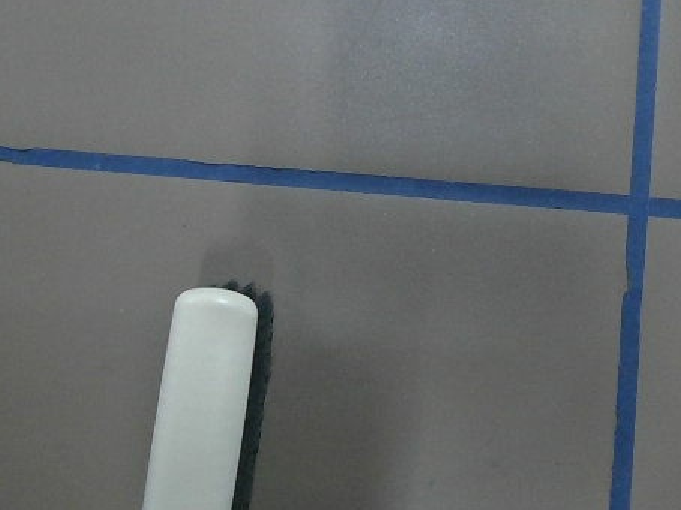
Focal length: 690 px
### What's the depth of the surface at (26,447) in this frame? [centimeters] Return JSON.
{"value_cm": 37.3}

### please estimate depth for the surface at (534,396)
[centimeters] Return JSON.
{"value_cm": 35.1}

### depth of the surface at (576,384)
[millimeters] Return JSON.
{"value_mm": 350}

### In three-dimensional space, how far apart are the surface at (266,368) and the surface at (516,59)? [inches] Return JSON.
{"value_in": 8.3}

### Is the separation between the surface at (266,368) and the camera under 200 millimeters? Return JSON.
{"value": false}

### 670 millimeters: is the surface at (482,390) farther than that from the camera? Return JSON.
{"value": false}

